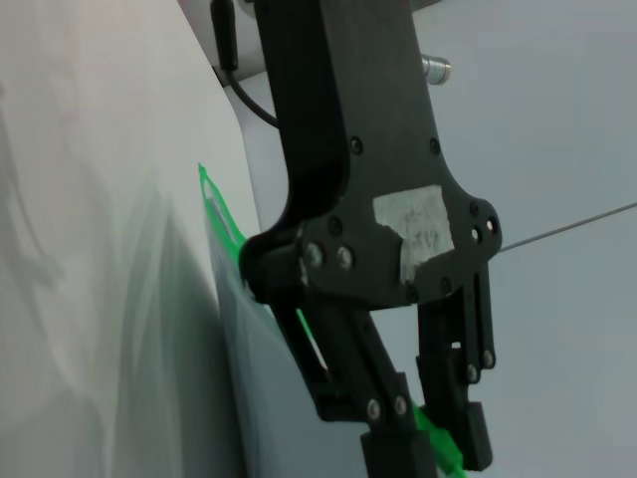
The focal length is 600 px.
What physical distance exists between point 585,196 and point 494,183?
0.244 ft

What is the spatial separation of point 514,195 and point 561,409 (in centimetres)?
18.0

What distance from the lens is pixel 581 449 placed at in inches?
17.21

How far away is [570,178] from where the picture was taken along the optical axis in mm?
514

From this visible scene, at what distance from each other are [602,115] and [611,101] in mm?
16

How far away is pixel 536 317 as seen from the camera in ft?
1.57

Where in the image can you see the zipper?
[214,199]

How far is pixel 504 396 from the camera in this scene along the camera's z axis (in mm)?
469

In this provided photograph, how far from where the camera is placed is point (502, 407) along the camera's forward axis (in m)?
0.47

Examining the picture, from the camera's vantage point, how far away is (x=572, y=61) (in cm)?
55.9

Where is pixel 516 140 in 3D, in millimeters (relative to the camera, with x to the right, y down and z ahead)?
(171, -89, 544)

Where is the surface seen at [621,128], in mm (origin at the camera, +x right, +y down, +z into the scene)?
(254, -95, 521)

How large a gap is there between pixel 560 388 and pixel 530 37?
0.33 metres

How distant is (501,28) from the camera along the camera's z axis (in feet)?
1.96

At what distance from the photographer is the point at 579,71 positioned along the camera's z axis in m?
0.55
